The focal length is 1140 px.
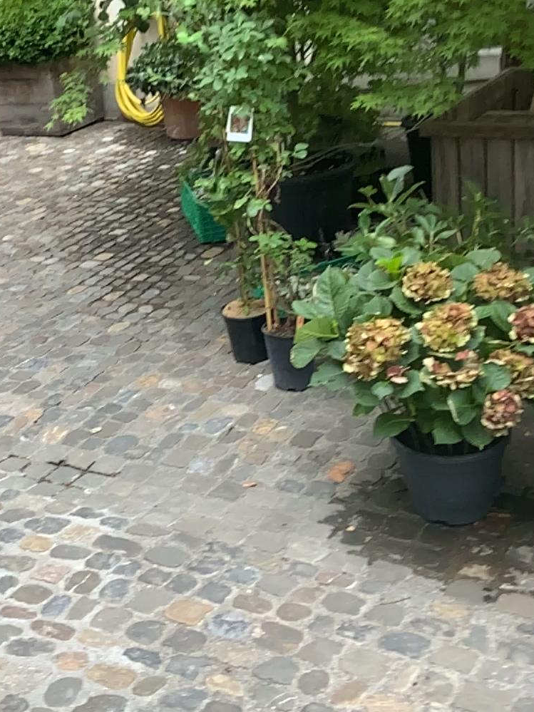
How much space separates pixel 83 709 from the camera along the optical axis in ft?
8.04

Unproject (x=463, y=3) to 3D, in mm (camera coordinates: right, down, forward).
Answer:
(630, -1132, 3670)

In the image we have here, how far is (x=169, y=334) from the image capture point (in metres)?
4.49

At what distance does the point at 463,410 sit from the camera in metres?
2.85

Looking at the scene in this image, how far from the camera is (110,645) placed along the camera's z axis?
2.65 metres

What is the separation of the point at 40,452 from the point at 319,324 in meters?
1.20

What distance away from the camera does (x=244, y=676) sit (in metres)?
2.51

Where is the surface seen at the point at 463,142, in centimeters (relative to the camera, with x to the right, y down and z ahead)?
(72, -78, 422)

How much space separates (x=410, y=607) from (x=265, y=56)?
183 cm

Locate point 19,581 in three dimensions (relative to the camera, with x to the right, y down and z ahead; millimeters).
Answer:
(-640, 582, 2943)

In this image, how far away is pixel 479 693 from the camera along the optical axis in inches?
95.4

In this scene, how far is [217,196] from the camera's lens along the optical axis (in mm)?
4070

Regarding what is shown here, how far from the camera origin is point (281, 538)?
306 cm

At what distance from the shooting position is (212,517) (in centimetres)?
319
